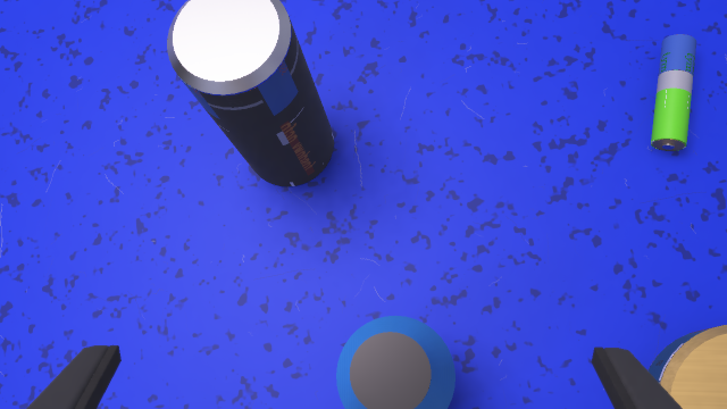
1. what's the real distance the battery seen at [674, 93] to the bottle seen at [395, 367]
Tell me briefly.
Looks like 23.6cm.
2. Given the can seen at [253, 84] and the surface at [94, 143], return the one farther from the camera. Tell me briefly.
The surface at [94, 143], I'd say.
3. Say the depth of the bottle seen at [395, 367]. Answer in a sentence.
It's 24.2cm away.
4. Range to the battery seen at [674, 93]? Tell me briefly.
36.6cm or so.
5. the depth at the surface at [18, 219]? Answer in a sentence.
It's roughly 40.4cm from the lens.
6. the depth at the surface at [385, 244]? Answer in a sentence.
The camera is 37.7cm from the surface at [385, 244].
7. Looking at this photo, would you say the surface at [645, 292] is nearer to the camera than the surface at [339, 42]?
Yes.
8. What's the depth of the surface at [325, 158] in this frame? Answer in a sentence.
That's 38.0cm.
